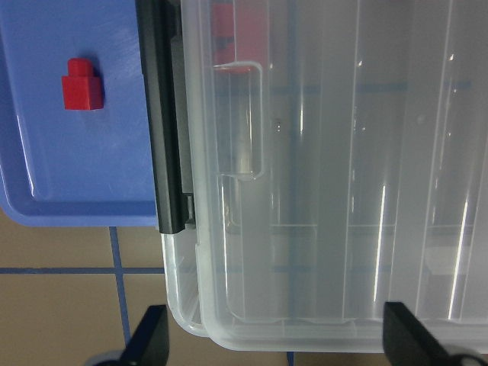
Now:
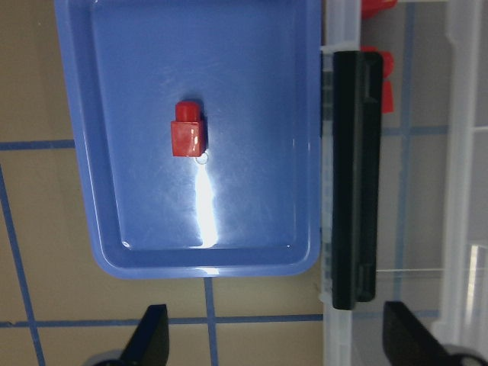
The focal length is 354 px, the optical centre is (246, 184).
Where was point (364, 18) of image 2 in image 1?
out of view
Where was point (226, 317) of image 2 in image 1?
[132, 268]
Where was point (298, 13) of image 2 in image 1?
out of view
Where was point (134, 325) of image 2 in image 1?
[47, 273]
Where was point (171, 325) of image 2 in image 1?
[81, 275]
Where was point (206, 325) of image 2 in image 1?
[114, 275]
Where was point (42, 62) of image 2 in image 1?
out of view
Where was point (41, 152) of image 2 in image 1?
out of view
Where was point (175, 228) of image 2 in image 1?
[79, 180]
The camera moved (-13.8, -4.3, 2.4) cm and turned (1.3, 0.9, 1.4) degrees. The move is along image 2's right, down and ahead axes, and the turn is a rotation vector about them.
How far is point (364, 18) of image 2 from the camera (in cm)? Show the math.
In image 1: out of view, so can't triangulate
Estimated depth ~ 36.5 cm
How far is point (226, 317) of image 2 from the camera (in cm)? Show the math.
In image 1: (132, 268)
Lens distortion: small
Corrected for the turn = (132, 268) rotated by (-1.3, -0.9, -1.4) degrees = (127, 280)
Shift in x = 127 - 226 = -99 px
Pixels from centre = 127 - 246 = -119 px
Depth = (focal length * move right - pixels from centre * move ahead) / shift = (354 * (-13.8) - (-119) * 2.4) / (-99) = (-4885.2 - (-285.6)) / (-99) = -4599.6 / (-99) = 46.5 cm
